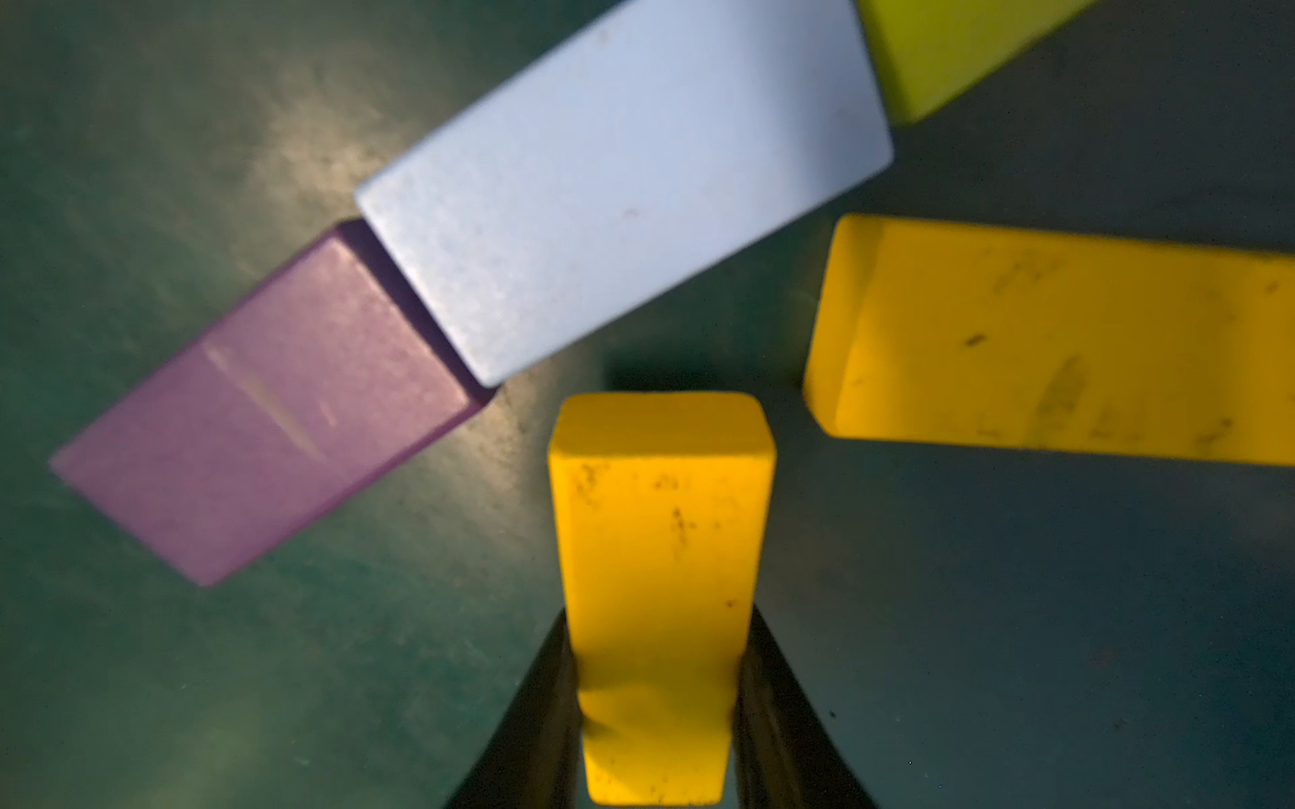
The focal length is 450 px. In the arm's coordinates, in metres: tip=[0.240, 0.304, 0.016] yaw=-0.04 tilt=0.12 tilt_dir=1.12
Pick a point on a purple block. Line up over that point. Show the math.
Purple block: at (326, 380)
Spot straight below the gripper: (648, 647)
Error right in the picture ~ -0.045 m
Error up in the picture ~ 0.059 m
Picture right, in the arm's axes = (cos(yaw), sin(yaw)) = (cos(-0.04), sin(-0.04)) = (0.999, -0.040)
Picture up, in the arm's axes = (-sin(yaw), cos(yaw)) = (0.040, 0.999)
Move = error right * picture right + error up * picture up = -0.045 * (0.999, -0.040) + 0.059 * (0.040, 0.999) = (-0.043, 0.061) m
New position = tip + move = (0.240, 0.304) + (-0.043, 0.061) = (0.197, 0.365) m
Distance to move = sqrt((-0.043)**2 + 0.061**2) = 0.075 m
Lined up already (within 0.02 m)? 0.075 >= 0.02, so no
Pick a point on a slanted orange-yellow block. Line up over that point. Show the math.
Slanted orange-yellow block: at (658, 462)
Spot straight below the gripper: (648, 647)
Error right in the picture ~ 0.001 m
Error up in the picture ~ 0.052 m
Picture right, in the arm's axes = (cos(yaw), sin(yaw)) = (cos(-0.04), sin(-0.04)) = (0.999, -0.040)
Picture up, in the arm's axes = (-sin(yaw), cos(yaw)) = (0.040, 0.999)
Move = error right * picture right + error up * picture up = 0.001 * (0.999, -0.040) + 0.052 * (0.040, 0.999) = (0.003, 0.052) m
New position = tip + move = (0.240, 0.304) + (0.003, 0.052) = (0.243, 0.356) m
Distance to move = sqrt(0.003**2 + 0.052**2) = 0.052 m
Lined up already (within 0.02 m)? 0.052 >= 0.02, so no
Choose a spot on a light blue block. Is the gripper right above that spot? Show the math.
Light blue block: at (699, 119)
Spot straight below the gripper: (648, 647)
Error right in the picture ~ 0.005 m
Error up in the picture ~ 0.089 m
Picture right, in the arm's axes = (cos(yaw), sin(yaw)) = (cos(-0.04), sin(-0.04)) = (0.999, -0.040)
Picture up, in the arm's axes = (-sin(yaw), cos(yaw)) = (0.040, 0.999)
Move = error right * picture right + error up * picture up = 0.005 * (0.999, -0.040) + 0.089 * (0.040, 0.999) = (0.009, 0.089) m
New position = tip + move = (0.240, 0.304) + (0.009, 0.089) = (0.249, 0.393) m
Distance to move = sqrt(0.009**2 + 0.089**2) = 0.089 m
Lined up (within 0.02 m)? 0.089 >= 0.02, so no
